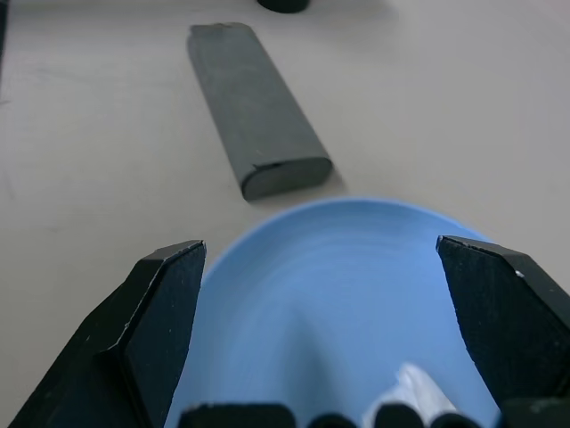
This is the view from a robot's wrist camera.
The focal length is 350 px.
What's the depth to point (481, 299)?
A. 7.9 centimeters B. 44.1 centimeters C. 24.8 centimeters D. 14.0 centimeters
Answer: A
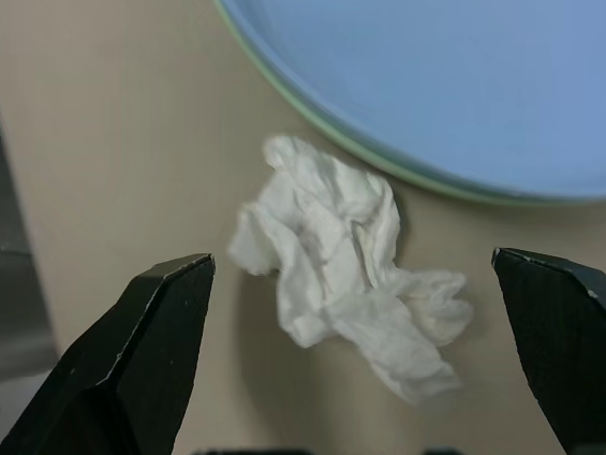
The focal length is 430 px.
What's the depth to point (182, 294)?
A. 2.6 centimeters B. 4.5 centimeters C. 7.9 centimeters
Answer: C
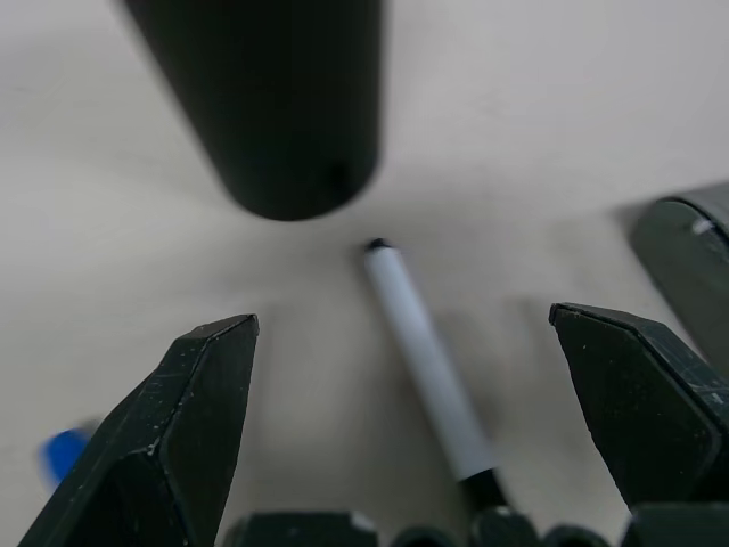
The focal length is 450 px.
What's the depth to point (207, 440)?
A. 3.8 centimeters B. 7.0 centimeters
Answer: B
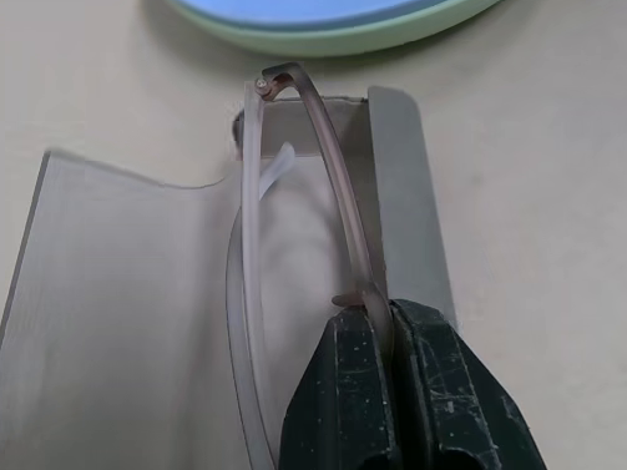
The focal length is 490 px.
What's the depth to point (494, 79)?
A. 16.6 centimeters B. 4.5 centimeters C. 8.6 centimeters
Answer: A
